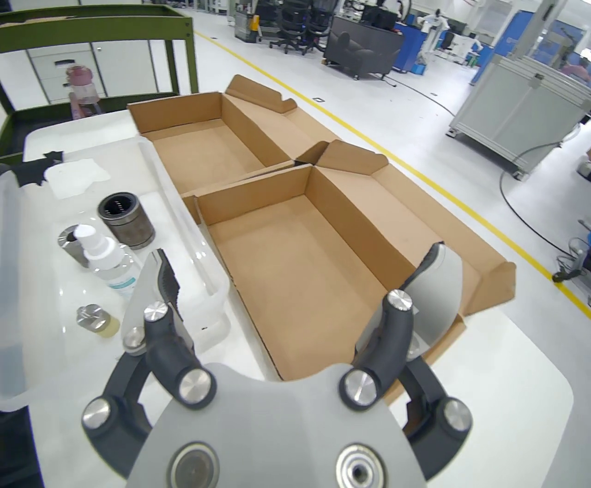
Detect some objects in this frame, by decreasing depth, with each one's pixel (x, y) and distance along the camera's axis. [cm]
black office chair: [447, 40], 388.5 cm
black office chair: [319, 21], 311.9 cm
black office chair: [292, 19], 305.0 cm
white cabinet: [125, 68], 146.1 cm
pink water bottle: [79, 77], 65.7 cm
brown cardboard box: [203, 141], 50.3 cm
brown cardboard box: [310, 253], 36.2 cm
metal cylindrical bearing: [123, 213], 27.7 cm
white spray bottle: [112, 261], 20.1 cm

